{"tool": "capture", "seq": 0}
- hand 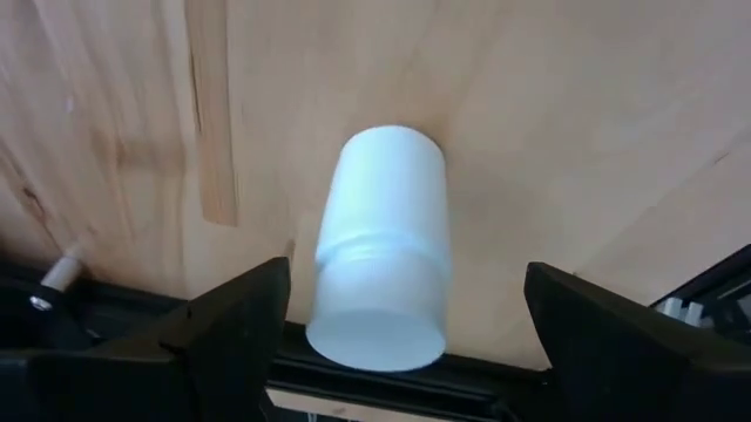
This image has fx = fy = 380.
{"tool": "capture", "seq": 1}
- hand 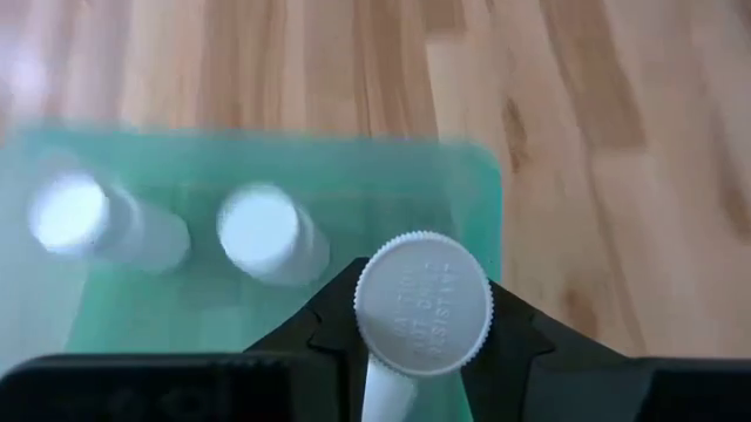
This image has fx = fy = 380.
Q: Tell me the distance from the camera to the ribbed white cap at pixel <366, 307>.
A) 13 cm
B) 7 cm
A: B
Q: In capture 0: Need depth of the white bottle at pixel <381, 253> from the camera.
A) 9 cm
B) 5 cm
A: A
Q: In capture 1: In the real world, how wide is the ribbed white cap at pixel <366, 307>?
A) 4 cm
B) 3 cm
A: B
